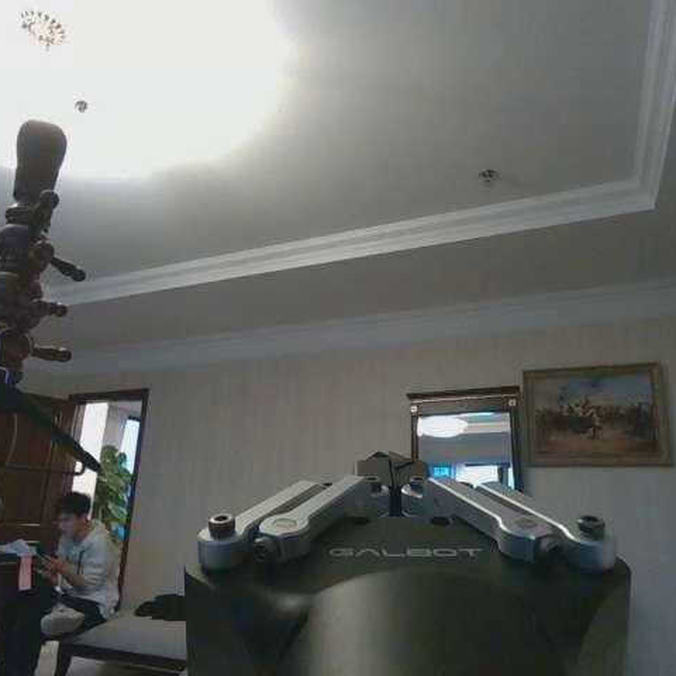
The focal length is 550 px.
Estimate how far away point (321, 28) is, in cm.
183.8
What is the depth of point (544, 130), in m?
2.31
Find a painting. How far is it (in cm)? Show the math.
Location: (593, 414)
Opposite edges: (596, 366), (599, 464)
Size in the image = sqrt((599 - 596)^2 + (464 - 366)^2) = 98 px
Actual size: about 59.7 cm
Distance = focal length * actual size / size in the image = 550 * 59.7 / 98 = 335.1 cm
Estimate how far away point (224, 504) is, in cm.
413.5
